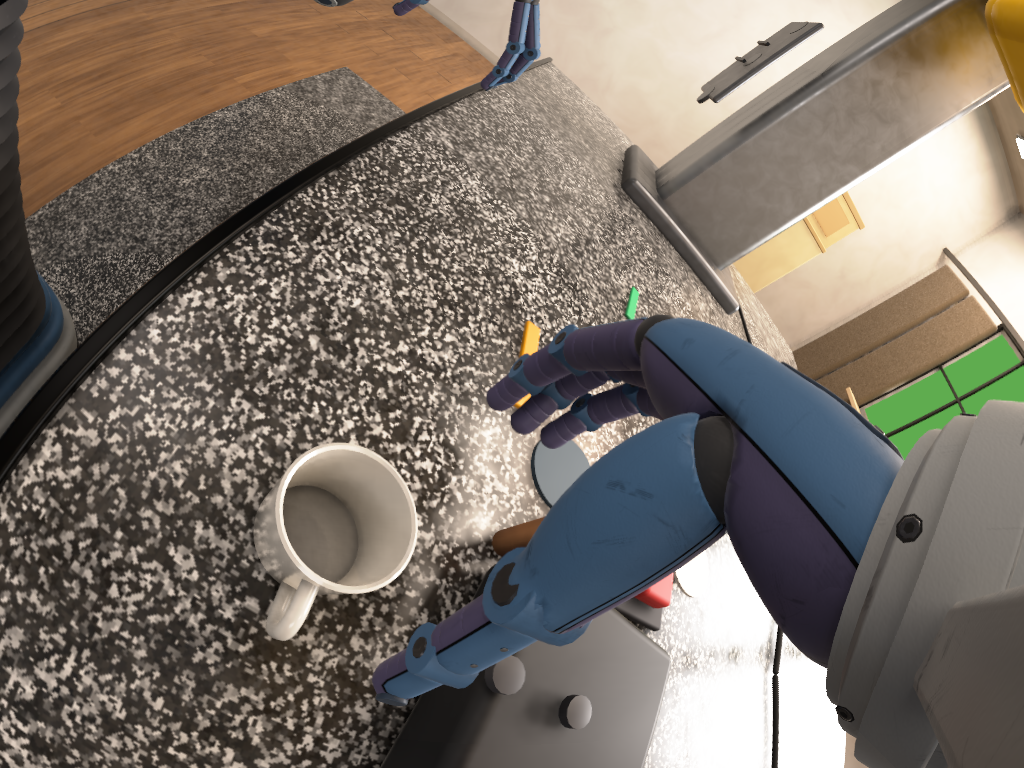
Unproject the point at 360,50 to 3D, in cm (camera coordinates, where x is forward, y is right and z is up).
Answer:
(222.8, -94.3, 207.7)

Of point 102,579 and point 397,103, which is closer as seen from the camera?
point 102,579

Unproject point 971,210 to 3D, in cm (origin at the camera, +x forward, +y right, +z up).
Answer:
(290.5, 495.1, 187.0)

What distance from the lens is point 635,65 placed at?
3310 mm

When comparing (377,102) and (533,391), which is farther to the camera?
(377,102)

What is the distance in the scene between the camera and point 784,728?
1.969 feet

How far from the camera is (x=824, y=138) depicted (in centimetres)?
91.9

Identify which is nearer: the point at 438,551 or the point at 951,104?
the point at 438,551

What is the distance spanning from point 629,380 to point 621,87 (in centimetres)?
437.2

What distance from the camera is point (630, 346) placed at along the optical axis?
14.0 cm

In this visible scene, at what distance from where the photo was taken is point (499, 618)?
3.82 inches

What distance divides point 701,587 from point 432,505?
0.442 metres

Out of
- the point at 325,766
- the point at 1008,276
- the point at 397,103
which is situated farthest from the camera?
the point at 1008,276

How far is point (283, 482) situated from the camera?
21.6cm

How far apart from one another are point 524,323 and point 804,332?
17.714 ft

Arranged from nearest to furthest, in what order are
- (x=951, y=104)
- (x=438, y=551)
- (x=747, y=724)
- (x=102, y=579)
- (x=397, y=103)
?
(x=102, y=579) < (x=438, y=551) < (x=747, y=724) < (x=951, y=104) < (x=397, y=103)

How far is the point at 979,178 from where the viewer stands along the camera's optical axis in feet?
8.680

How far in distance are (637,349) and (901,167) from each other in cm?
523.8

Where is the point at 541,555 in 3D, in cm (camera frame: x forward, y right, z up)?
(9.5, 0.6, -3.7)

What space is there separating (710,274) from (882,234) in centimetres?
424.8

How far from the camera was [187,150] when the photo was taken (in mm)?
1190

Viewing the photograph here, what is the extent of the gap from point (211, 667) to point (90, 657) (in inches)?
3.18

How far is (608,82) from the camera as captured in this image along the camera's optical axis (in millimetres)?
3489
